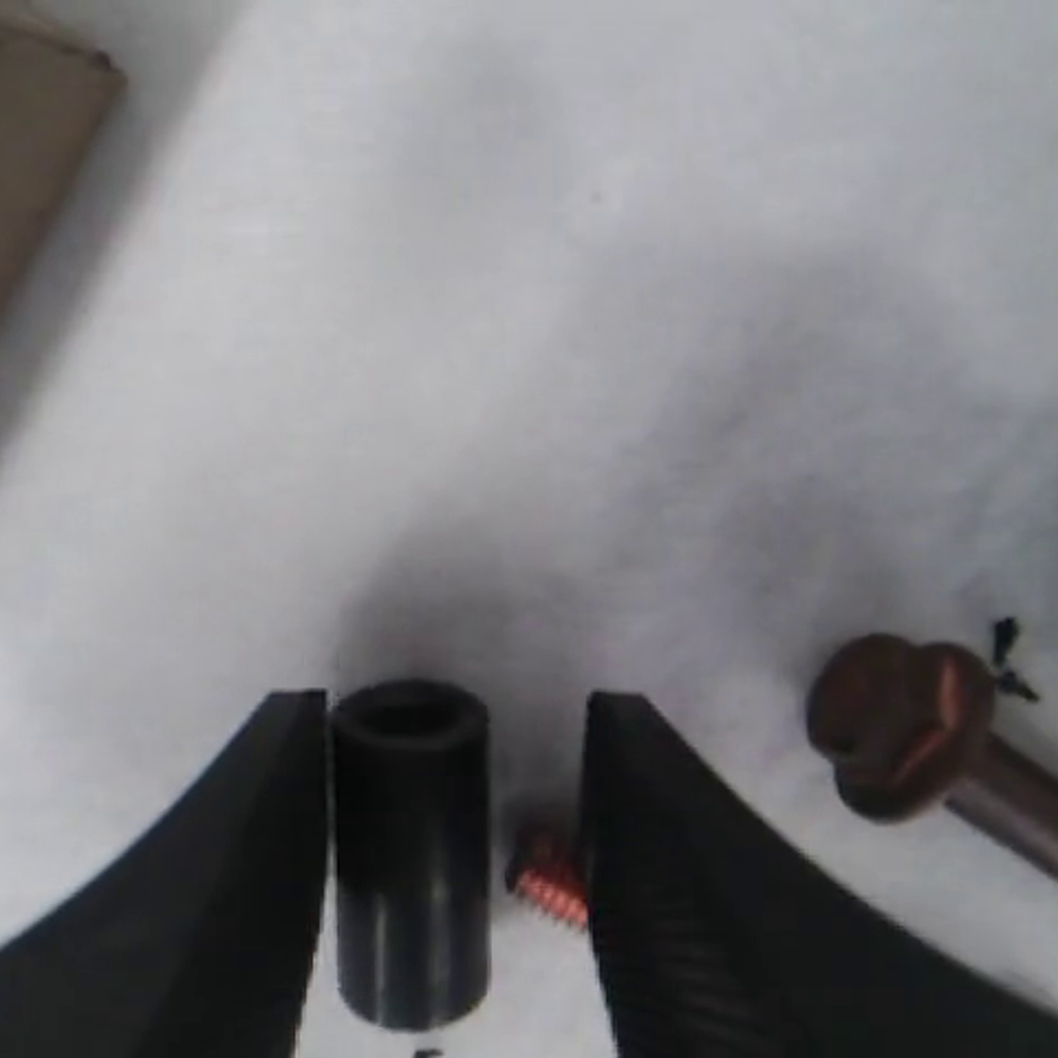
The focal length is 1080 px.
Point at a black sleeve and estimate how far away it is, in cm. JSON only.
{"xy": [406, 847], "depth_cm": 10.9}
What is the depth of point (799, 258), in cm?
11.1
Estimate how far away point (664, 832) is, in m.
0.09
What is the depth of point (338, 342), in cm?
11.8
